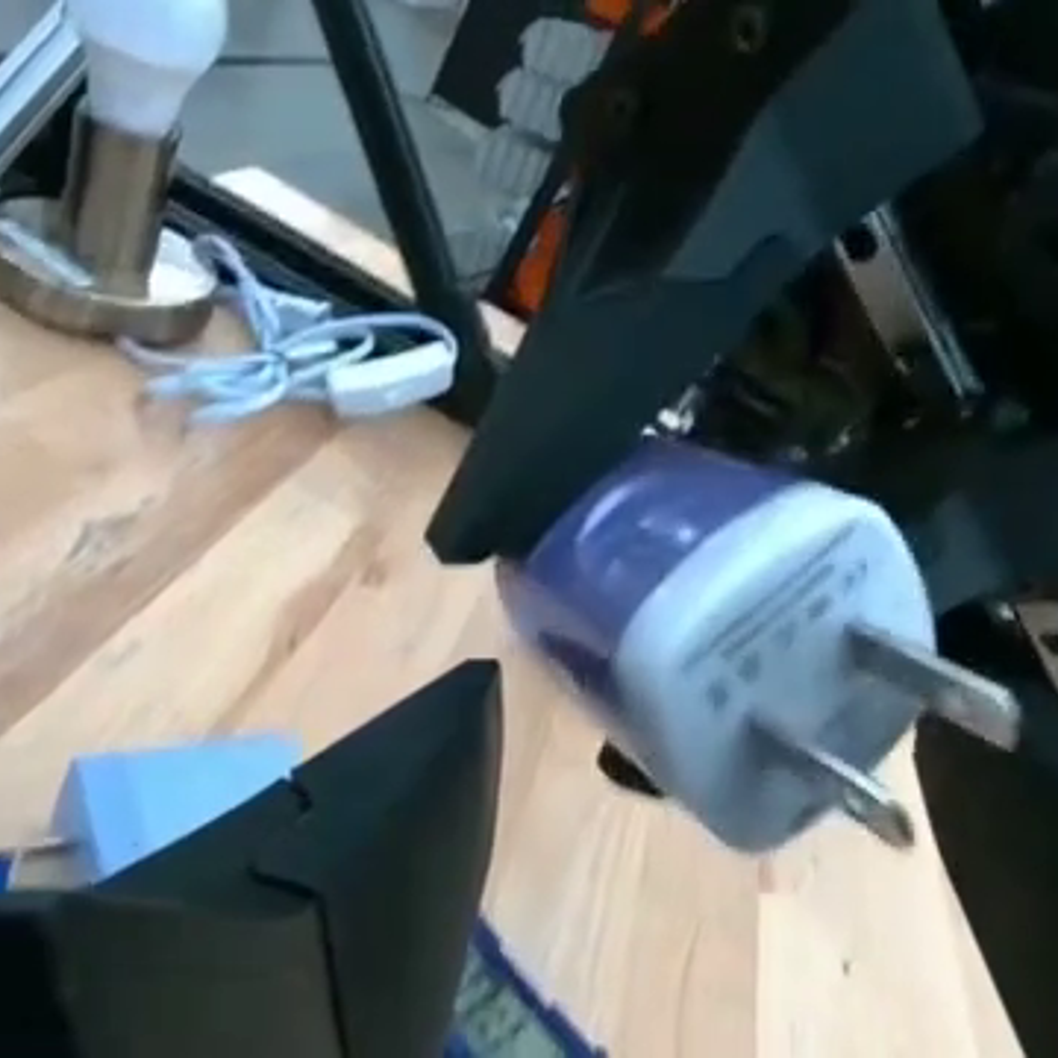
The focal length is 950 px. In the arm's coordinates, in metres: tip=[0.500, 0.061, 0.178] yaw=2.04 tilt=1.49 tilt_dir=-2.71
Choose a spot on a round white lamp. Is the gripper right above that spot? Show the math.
Round white lamp: pixel (83, 263)
Spot straight below the gripper: below the picture
Offset right in the picture ≈ -0.208 m
Offset up in the picture ≈ 0.324 m
Picture right, in the arm's axes = (cos(yaw), sin(yaw)) = (cos(2.04), sin(2.04)) = (-0.452, 0.892)
Picture up, in the arm's axes = (-sin(yaw), cos(yaw)) = (-0.892, -0.452)
Move = offset right · picture right + offset up · picture up = -0.208 · (-0.452, 0.892) + 0.324 · (-0.892, -0.452) = (-0.195, -0.332) m
Target = tip + move = (0.500, 0.061) + (-0.195, -0.332) = (0.305, -0.271) m
Length of the move = √((-0.195)² + (-0.332)²) = 0.385 m
Lined up (within 0.02 m)? 0.385 ≥ 0.02, so no
